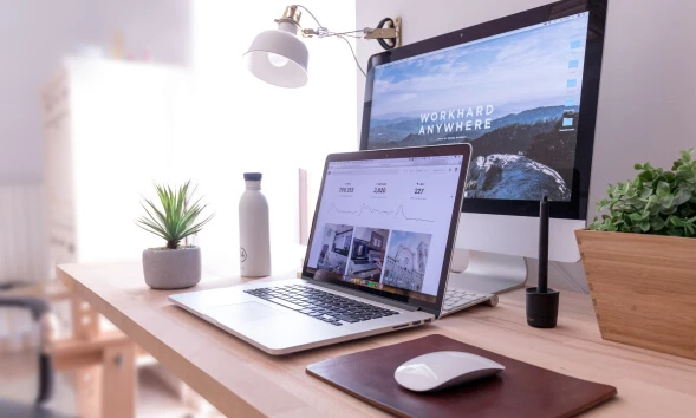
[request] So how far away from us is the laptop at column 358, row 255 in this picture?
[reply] around 110.2 centimetres
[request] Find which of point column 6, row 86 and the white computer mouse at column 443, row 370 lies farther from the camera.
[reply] point column 6, row 86
